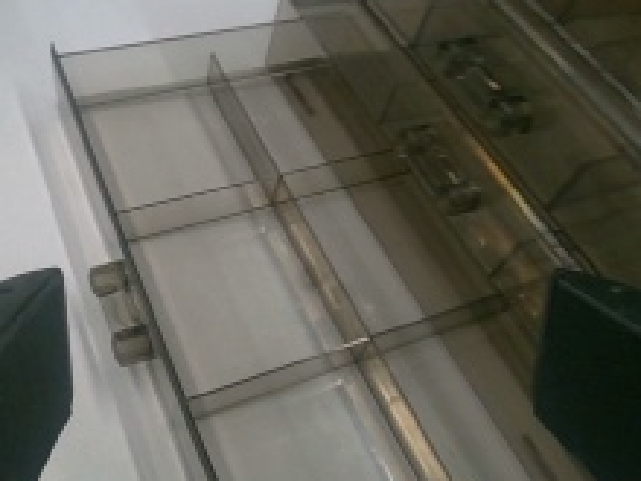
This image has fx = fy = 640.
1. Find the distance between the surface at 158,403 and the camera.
19.5 centimetres
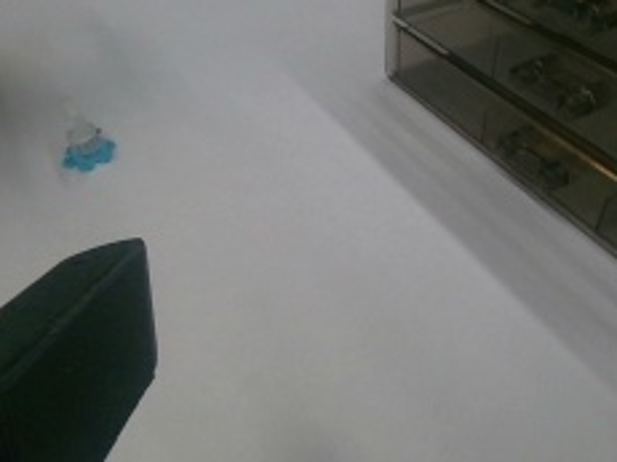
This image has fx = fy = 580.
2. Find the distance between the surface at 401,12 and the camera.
29.2 centimetres
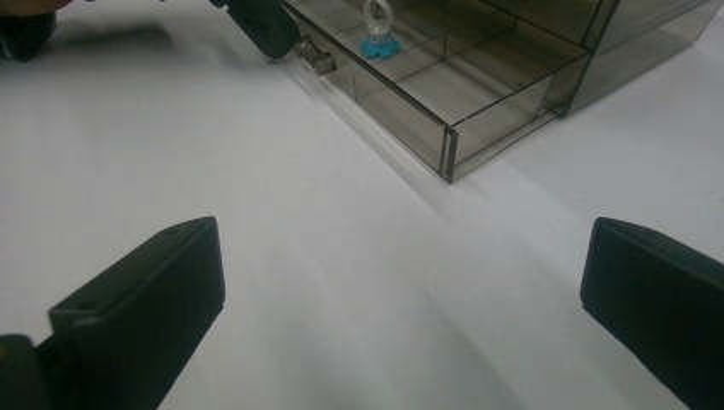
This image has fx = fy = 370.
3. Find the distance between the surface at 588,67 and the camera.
17.4 centimetres
